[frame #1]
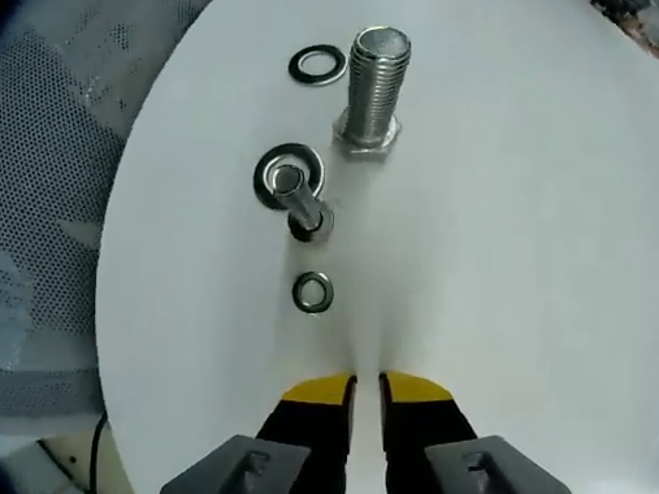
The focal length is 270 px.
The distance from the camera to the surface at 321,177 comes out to 0.131 m.
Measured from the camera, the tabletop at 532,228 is 0.123 m away.
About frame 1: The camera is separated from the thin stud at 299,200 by 0.077 m.
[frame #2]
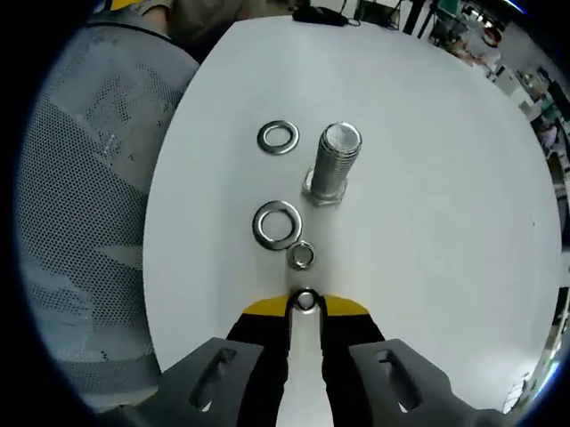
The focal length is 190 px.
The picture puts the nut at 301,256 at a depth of 0.130 m.
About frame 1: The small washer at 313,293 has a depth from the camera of 0.125 m.
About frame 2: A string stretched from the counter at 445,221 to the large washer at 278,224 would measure 0.152 m.
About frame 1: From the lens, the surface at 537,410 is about 0.109 m away.
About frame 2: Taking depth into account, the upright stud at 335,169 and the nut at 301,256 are 0.067 m apart.
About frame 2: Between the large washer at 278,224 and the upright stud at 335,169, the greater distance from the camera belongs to the large washer.
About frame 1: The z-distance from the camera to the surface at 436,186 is 0.128 m.
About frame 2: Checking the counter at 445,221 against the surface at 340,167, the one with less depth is the surface at 340,167.
